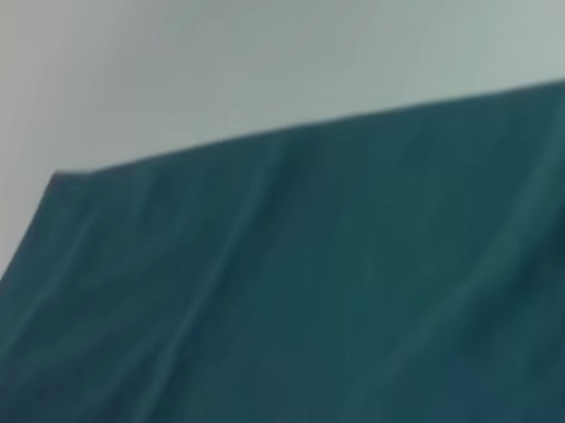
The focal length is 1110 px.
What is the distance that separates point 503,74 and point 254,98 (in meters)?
0.169

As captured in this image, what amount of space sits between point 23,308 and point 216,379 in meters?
0.166

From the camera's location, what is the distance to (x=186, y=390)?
19.82 inches

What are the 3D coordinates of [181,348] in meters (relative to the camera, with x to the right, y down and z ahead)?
(-0.045, 0.062, 0.525)

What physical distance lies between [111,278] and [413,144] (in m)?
0.177

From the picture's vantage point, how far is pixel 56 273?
628mm

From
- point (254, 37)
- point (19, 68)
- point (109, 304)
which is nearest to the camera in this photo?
point (109, 304)

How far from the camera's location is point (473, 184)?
1.591 ft

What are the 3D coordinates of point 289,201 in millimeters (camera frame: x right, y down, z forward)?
(4, -5, 552)

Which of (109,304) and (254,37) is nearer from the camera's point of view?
(109,304)

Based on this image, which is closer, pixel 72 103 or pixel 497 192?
pixel 497 192

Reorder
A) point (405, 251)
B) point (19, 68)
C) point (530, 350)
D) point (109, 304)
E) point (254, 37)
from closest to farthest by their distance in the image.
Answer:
point (530, 350) → point (405, 251) → point (109, 304) → point (254, 37) → point (19, 68)

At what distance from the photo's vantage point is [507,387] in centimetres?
40.4

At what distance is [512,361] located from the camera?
0.410 m

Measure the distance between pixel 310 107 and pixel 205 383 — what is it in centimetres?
17.6

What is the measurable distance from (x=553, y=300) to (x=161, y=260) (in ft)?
0.760

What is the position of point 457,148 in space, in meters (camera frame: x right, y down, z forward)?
(0.080, -0.029, 0.508)

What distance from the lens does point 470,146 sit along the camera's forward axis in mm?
504

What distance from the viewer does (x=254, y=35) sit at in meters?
0.696

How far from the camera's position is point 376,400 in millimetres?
437

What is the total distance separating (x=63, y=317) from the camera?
1.954 feet

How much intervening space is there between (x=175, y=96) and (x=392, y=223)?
24.6 cm

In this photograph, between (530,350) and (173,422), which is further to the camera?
(173,422)
